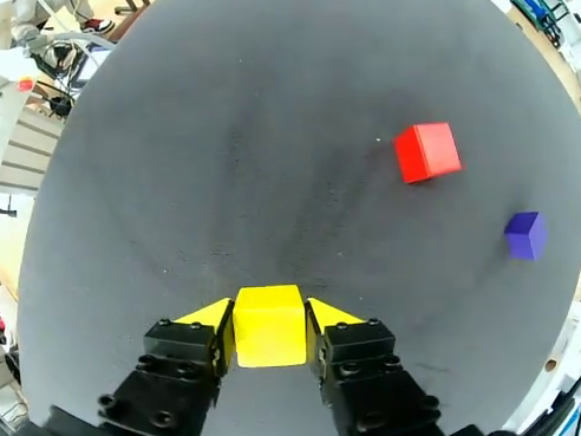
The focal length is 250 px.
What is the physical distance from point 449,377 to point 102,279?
11.64 inches

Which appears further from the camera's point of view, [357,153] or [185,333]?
[357,153]

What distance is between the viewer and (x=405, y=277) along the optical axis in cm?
15.2

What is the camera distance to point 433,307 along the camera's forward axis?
15.3cm

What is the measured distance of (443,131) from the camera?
0.405 feet

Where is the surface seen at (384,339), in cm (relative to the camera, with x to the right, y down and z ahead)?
(3.1, 4.0, 7.1)

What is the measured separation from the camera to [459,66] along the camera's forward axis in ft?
0.518

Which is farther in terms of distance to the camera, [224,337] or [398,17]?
[398,17]

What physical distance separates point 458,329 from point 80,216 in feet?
1.011

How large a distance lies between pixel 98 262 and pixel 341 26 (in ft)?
0.843

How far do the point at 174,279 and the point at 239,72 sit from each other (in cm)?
14.3

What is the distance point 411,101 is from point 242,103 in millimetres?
121

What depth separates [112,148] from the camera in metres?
0.140

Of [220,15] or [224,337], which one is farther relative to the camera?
[220,15]

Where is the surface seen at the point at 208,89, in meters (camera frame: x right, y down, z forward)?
(-0.054, -0.086, 0.144)

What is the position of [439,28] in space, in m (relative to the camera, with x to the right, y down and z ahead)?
(0.151, -0.183, 0.158)

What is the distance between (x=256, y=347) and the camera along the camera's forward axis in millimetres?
93

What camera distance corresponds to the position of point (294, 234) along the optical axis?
14.7 centimetres

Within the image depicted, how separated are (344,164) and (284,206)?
4.5 cm

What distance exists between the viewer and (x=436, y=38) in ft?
0.515

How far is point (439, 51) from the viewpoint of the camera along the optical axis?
15.7 cm
